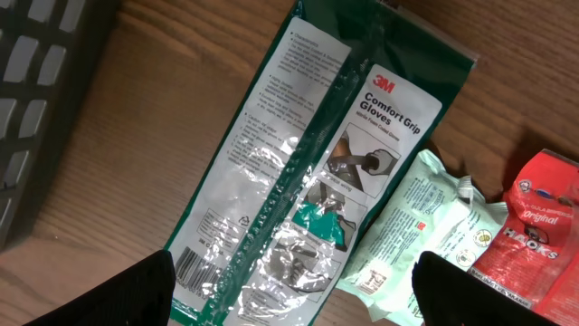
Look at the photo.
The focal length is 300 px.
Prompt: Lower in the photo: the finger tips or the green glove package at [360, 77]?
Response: the finger tips

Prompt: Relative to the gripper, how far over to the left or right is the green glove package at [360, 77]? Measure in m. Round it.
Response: 0.05 m right

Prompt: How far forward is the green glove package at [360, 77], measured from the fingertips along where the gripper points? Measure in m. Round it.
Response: 0.15 m

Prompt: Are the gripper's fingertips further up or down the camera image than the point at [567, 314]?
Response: up

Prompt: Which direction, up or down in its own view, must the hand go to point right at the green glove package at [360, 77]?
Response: up

